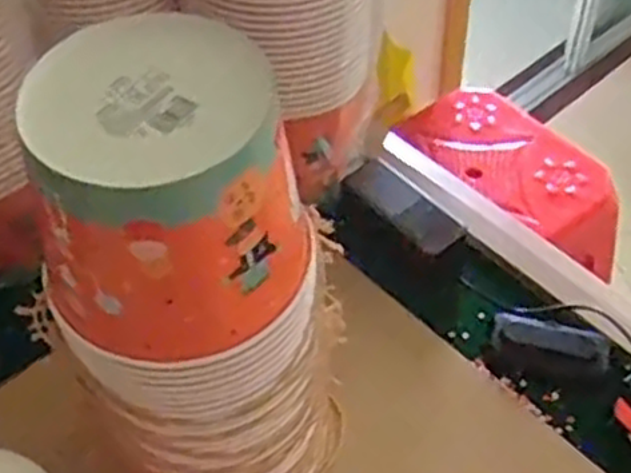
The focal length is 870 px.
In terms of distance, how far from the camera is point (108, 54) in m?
0.46

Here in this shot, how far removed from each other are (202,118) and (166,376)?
0.514ft

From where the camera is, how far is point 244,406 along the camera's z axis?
0.53 metres

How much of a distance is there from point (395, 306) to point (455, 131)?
488mm

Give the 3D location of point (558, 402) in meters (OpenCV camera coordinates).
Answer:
(0.204, 0.140, 0.725)

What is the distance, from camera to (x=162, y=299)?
0.45 metres

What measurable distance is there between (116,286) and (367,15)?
42.9cm

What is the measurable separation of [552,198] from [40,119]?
0.80 meters

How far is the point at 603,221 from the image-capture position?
45.13 inches

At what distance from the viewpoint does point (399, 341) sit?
77.1 centimetres

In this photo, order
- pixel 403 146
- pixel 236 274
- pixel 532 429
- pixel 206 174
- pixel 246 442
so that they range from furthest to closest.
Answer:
pixel 403 146, pixel 532 429, pixel 246 442, pixel 236 274, pixel 206 174

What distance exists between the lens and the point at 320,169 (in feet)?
2.73

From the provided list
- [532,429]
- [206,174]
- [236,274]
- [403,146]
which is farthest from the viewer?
[403,146]

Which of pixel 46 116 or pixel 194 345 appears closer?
pixel 46 116

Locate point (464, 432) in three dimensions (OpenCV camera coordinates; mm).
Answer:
(122, 160, 708)

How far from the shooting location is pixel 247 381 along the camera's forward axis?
0.52m

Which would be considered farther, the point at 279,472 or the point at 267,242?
the point at 279,472

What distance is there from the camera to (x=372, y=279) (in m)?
0.81

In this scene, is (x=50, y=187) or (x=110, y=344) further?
(x=110, y=344)

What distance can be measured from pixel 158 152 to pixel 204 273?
68 mm

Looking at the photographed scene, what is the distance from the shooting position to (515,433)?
705 millimetres

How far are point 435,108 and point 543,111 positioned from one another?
1256mm

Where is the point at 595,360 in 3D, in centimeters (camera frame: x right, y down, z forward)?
(23.9, 10.5, 73.5)
